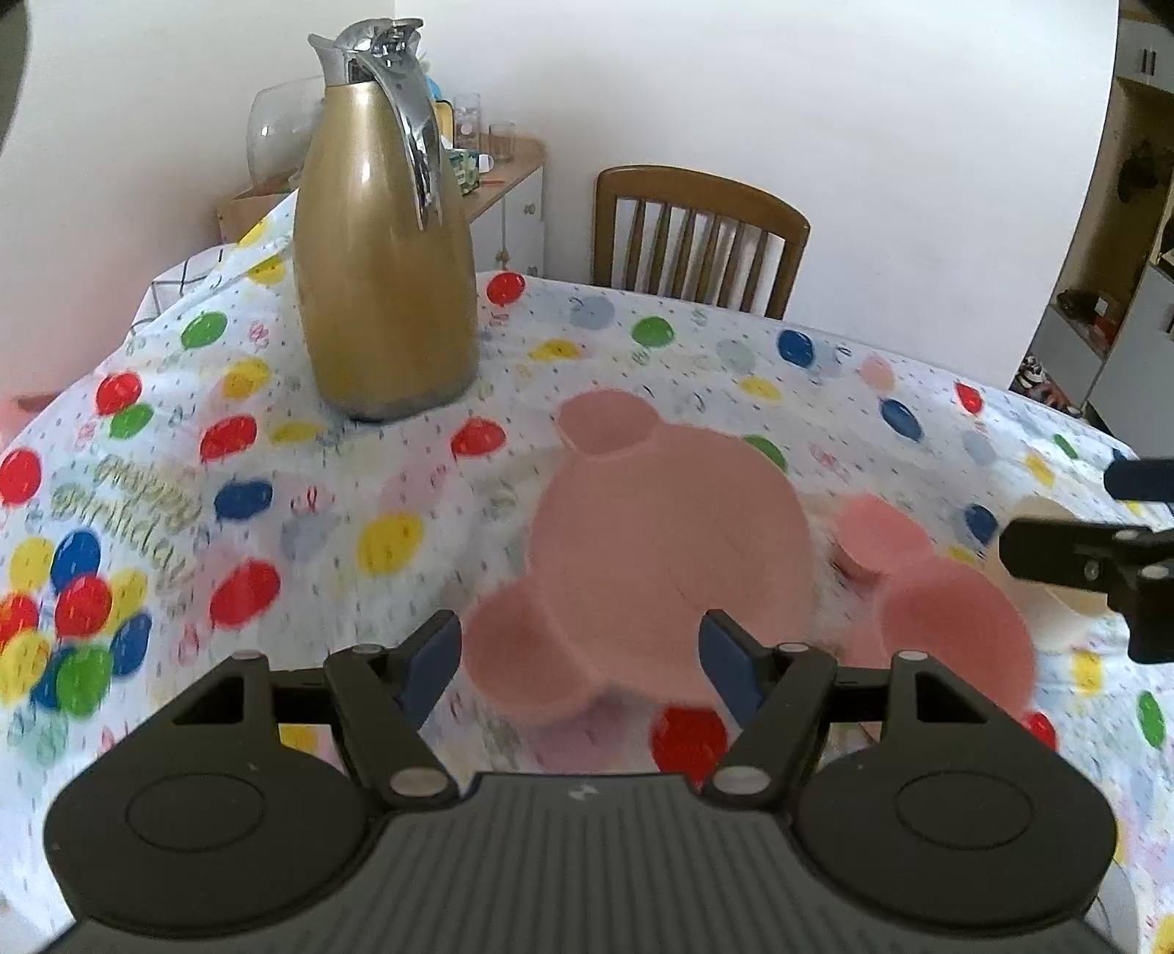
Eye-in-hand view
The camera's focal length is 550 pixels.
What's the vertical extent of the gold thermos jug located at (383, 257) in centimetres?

26.2 cm

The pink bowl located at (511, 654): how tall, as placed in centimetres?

2.4 cm

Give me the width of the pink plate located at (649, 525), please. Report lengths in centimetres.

16.0 cm

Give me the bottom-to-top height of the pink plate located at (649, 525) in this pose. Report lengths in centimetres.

2.4 cm

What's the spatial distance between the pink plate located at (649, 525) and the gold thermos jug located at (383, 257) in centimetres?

24.4 cm

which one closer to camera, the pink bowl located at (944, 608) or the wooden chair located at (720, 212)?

the pink bowl

